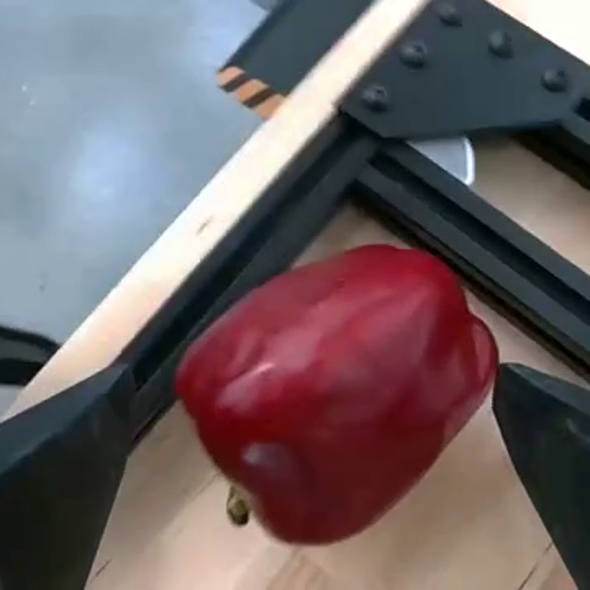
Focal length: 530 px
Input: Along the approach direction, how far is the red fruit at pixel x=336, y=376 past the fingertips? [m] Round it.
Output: 0.01 metres ahead.
